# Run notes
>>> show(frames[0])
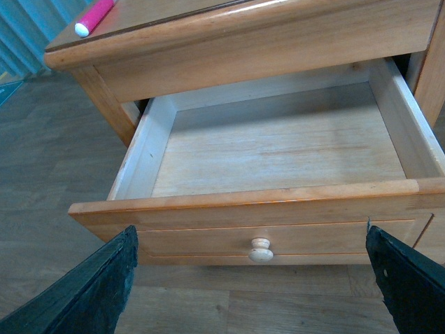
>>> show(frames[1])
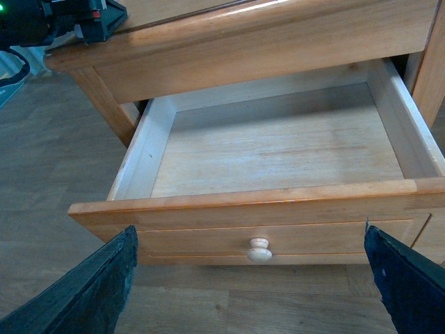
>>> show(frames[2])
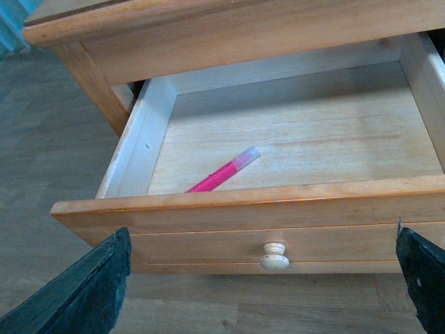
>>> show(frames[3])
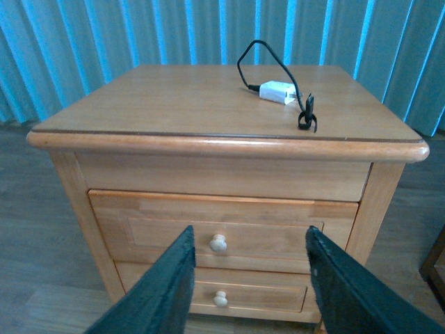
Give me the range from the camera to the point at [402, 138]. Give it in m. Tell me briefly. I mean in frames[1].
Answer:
Looks like 0.321 m.
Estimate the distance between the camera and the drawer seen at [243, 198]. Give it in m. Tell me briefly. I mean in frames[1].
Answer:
Depth: 0.239 m.
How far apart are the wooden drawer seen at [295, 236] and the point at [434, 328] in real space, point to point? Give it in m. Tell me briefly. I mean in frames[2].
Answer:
That's roughly 0.186 m.
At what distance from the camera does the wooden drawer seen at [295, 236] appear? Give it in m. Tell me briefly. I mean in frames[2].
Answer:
Roughly 0.269 m.
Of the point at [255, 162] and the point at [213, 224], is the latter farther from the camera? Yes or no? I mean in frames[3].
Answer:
yes
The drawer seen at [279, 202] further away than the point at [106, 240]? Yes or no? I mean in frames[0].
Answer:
no
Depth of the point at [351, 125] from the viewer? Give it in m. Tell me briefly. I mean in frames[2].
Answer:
Around 0.393 m.
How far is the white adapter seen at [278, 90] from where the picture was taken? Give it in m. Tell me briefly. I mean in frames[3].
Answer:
It's about 0.414 m away.
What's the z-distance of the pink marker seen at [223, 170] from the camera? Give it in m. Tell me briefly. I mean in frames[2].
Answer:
0.394 m.
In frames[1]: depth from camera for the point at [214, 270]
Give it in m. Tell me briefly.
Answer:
The camera is 0.640 m from the point at [214, 270].
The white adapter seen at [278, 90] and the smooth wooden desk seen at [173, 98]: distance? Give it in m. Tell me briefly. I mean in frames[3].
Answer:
Around 0.166 m.
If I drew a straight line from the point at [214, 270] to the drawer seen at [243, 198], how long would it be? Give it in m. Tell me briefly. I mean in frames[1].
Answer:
I'd say 0.453 m.
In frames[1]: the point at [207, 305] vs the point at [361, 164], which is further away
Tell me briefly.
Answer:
The point at [207, 305] is further.
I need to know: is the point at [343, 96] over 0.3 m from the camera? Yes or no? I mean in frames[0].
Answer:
yes
